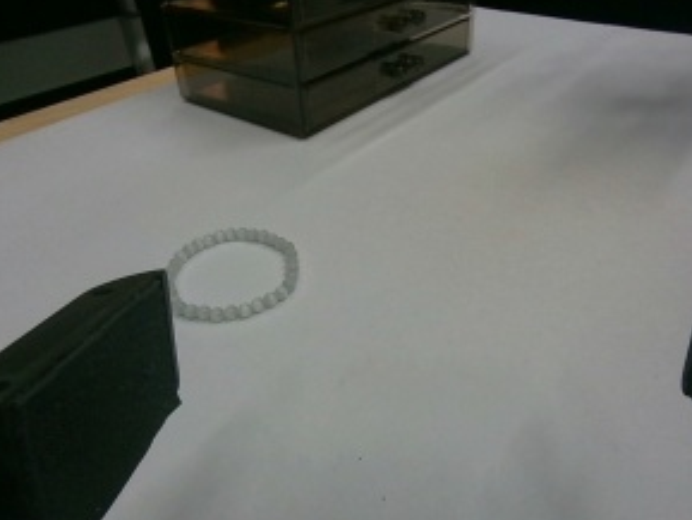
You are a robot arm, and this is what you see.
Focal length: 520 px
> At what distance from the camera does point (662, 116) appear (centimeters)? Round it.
Close to 36 centimeters.
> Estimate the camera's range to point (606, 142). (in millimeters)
Somewhere near 330 millimeters.
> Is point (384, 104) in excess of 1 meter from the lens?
No.
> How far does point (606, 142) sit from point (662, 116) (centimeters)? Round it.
7 centimeters
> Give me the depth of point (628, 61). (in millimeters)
The depth is 456 millimeters.
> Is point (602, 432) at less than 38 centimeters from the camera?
Yes.
